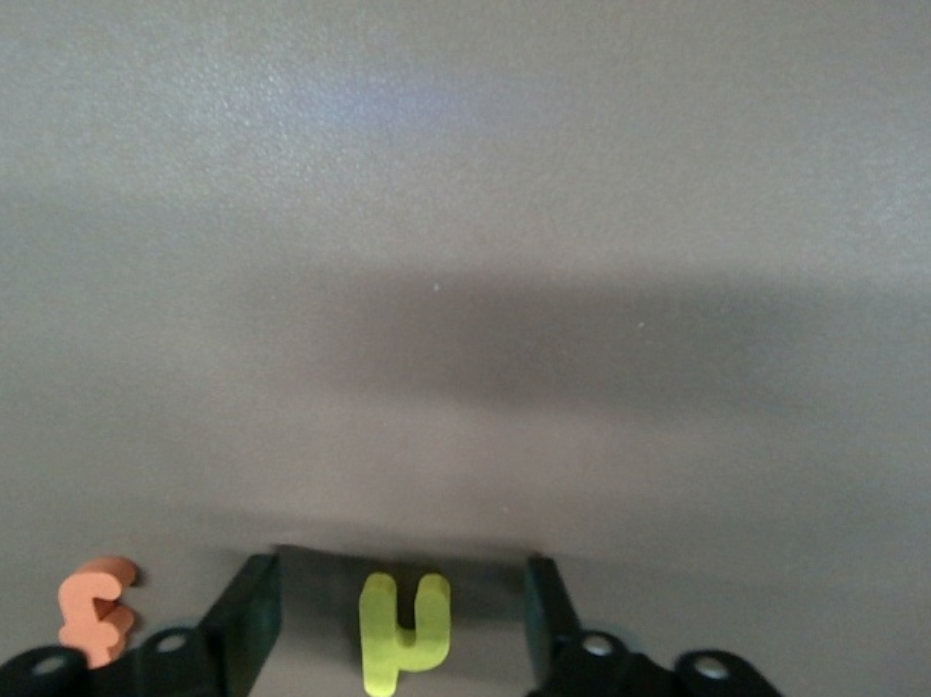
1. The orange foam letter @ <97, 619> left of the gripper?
yes
